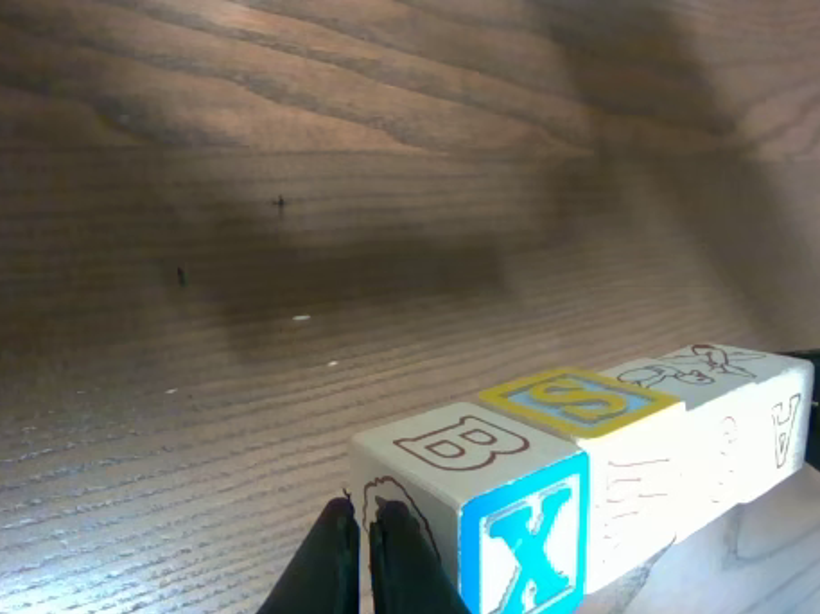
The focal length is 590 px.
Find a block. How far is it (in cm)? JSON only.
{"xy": [485, 476], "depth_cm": 8.8}
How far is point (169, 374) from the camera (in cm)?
15.7
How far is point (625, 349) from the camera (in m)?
0.27
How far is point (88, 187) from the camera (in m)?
0.15
